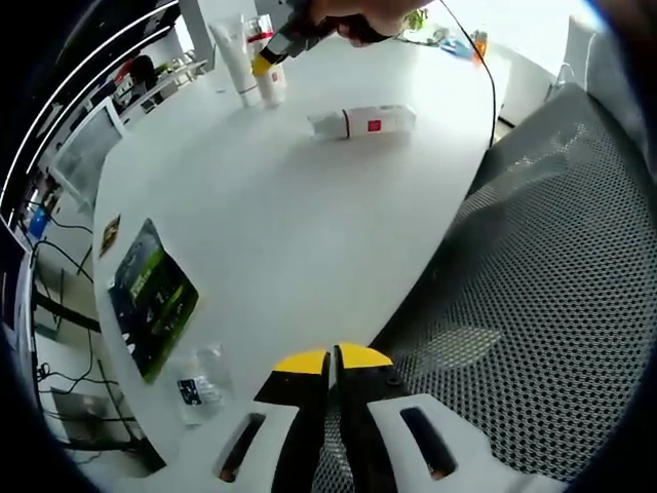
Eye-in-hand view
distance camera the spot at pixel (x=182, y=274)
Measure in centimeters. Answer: 15.9
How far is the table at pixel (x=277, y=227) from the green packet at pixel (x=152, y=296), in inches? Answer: 5.8
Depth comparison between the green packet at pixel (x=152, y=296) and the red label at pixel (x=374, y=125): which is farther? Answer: red label
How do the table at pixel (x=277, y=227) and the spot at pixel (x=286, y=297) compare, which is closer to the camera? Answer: spot at pixel (x=286, y=297)
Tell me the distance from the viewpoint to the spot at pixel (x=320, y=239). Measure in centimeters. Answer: 16.6
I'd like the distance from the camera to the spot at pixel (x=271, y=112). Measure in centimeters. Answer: 27.9
